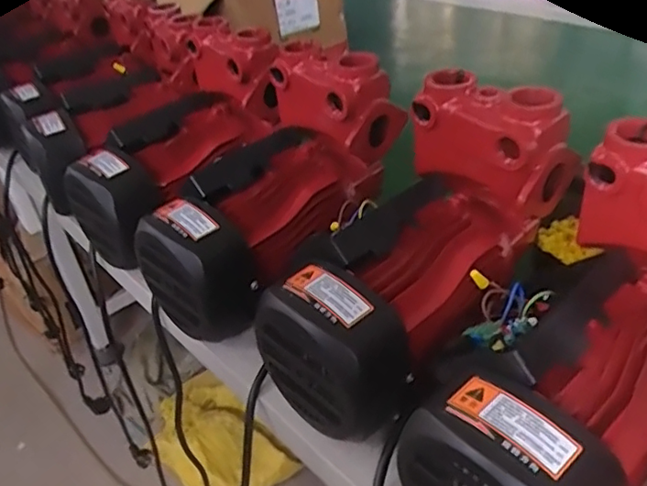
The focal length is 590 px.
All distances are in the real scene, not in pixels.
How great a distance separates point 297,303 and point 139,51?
504 mm

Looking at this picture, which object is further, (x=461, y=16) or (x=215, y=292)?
(x=461, y=16)

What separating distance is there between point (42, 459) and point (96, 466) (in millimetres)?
205

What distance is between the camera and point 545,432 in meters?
0.30

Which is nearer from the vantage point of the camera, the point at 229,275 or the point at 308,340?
the point at 308,340

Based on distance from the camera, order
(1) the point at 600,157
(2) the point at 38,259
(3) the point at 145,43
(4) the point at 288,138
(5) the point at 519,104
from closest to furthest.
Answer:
1. (1) the point at 600,157
2. (5) the point at 519,104
3. (4) the point at 288,138
4. (3) the point at 145,43
5. (2) the point at 38,259

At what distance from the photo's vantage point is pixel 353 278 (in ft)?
1.34

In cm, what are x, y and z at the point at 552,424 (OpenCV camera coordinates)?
(11.8, 9.3, 30.2)

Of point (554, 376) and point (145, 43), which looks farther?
point (145, 43)

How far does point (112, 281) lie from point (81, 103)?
0.79 metres

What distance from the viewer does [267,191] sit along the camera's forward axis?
533 mm

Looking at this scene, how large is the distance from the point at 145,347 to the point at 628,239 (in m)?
1.28

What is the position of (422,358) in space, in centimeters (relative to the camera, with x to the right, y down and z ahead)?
(7.1, 8.3, 42.4)

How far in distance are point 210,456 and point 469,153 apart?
39.25 inches

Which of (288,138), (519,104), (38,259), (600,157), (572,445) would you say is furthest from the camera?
(38,259)

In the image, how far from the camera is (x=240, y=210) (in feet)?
1.65

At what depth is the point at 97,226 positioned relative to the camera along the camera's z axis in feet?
2.03

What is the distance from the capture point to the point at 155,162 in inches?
23.13

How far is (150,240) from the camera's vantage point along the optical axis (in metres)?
0.50

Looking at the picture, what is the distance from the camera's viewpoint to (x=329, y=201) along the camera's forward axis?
1.770ft

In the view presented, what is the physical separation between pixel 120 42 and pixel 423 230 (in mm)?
544

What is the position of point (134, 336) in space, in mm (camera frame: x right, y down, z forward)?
(-528, 262, 1634)

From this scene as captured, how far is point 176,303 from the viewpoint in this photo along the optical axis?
528 mm
